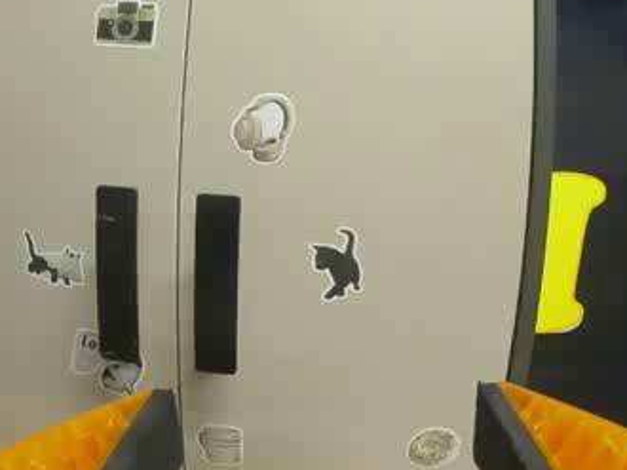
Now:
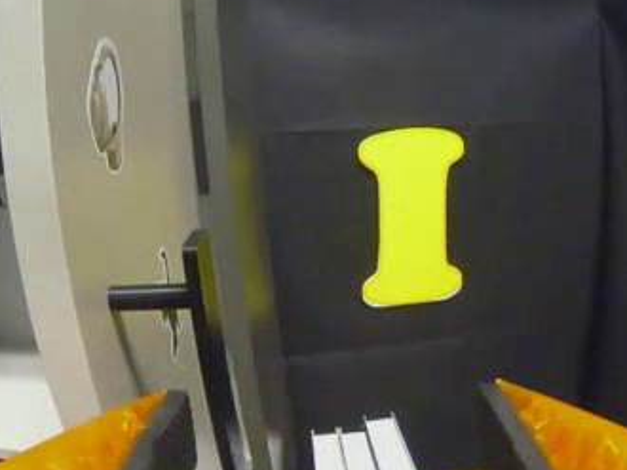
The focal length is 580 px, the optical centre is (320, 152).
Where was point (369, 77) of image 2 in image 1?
hidden
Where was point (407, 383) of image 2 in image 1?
hidden
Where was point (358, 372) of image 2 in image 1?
hidden
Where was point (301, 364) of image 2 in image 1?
hidden
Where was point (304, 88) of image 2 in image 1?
hidden
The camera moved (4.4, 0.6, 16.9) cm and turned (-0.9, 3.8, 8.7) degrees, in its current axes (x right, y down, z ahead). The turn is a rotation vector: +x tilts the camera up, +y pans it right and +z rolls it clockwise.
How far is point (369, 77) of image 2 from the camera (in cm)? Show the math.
In image 1: hidden, so can't triangulate
Depth by eye ~ 77.9 cm
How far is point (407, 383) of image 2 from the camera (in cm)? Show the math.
In image 1: hidden, so can't triangulate
Depth by eye ~ 84.9 cm
